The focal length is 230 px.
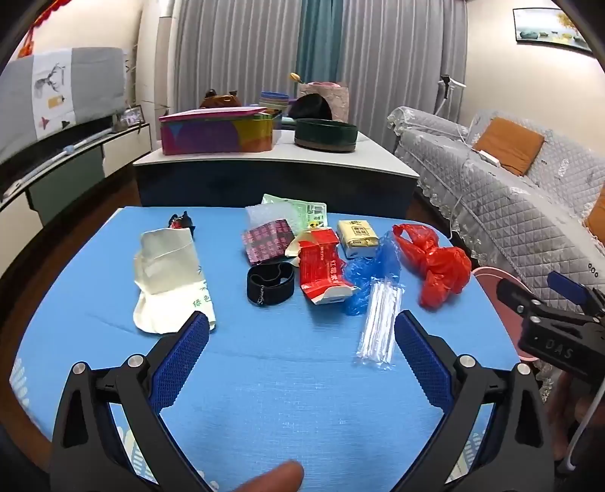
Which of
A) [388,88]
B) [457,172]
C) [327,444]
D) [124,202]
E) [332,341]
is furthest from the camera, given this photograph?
[388,88]

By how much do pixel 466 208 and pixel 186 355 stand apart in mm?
1099

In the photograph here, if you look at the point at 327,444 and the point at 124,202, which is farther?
the point at 124,202

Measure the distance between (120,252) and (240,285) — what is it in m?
0.224

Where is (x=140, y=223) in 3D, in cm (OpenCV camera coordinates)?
(-31.2, -4.5, 36.7)

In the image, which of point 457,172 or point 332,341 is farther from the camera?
point 457,172

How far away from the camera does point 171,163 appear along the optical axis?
0.379m

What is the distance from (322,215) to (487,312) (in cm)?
32.0

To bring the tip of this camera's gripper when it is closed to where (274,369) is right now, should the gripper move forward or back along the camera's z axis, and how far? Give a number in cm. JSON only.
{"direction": "forward", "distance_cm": 6.5}

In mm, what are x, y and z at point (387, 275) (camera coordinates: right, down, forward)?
(100, 34, 263)

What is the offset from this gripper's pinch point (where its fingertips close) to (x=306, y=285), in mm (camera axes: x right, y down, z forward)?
(5, 13, 151)

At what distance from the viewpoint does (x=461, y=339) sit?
22.5 centimetres

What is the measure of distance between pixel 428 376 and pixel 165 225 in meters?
0.430

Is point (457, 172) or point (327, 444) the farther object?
point (457, 172)

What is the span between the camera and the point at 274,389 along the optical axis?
0.179 metres

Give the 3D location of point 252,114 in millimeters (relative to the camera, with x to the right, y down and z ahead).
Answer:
(-93, -239, 366)

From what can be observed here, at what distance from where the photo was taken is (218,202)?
42.7cm

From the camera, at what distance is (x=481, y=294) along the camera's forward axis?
0.288m

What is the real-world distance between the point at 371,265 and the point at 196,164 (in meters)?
0.349

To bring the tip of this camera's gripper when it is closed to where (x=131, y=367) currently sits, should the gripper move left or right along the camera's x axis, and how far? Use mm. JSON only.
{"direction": "left", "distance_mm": 59}

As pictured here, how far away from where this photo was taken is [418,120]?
143.4 centimetres

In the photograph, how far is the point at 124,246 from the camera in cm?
30.8

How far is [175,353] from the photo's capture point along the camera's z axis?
71mm

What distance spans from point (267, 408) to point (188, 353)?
0.411 feet

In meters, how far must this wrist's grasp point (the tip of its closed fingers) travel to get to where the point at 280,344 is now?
0.111

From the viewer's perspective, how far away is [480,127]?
1291 millimetres

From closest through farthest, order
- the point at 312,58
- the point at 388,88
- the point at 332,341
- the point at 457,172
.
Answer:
1. the point at 332,341
2. the point at 457,172
3. the point at 312,58
4. the point at 388,88
